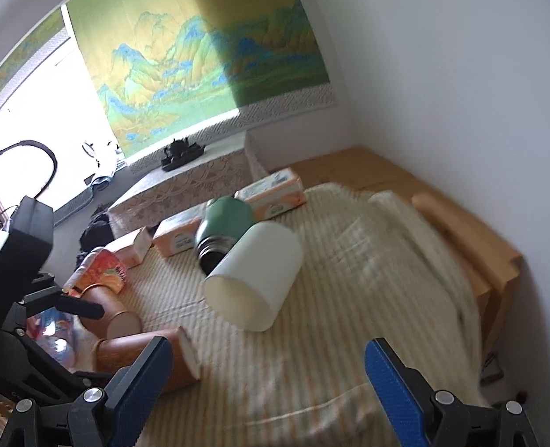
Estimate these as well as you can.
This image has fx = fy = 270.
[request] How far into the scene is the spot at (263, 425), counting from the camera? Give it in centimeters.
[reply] 16.1 cm.
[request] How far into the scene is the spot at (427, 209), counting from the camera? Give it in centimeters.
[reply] 38.9 cm.
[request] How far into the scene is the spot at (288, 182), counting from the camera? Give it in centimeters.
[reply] 43.4 cm.
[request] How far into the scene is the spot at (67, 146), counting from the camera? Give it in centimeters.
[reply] 214.5 cm.
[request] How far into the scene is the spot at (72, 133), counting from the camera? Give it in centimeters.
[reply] 209.6 cm.
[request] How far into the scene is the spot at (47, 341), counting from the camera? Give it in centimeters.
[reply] 24.4 cm.
